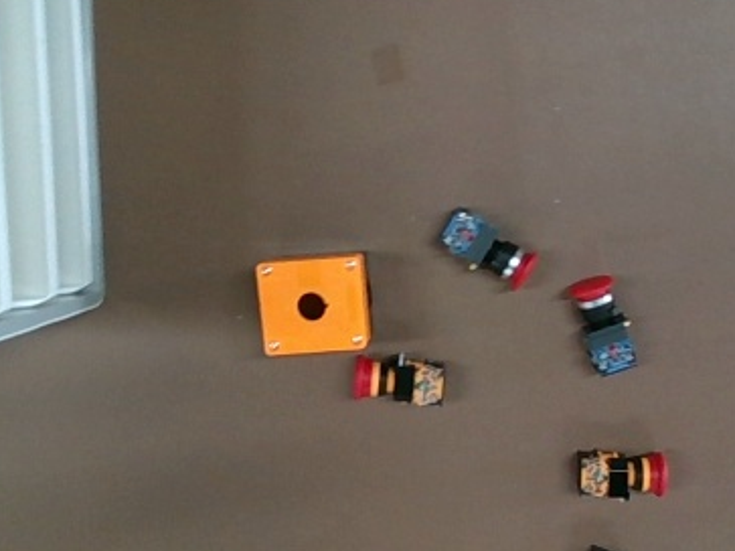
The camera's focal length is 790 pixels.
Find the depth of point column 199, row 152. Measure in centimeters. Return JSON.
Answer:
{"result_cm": 66.4}
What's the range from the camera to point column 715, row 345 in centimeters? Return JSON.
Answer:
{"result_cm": 63.9}
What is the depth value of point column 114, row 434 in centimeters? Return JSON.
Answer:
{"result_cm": 70.0}
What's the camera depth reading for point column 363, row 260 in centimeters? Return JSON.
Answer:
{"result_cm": 66.0}
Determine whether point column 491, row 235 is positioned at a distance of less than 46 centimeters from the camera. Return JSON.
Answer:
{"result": false}
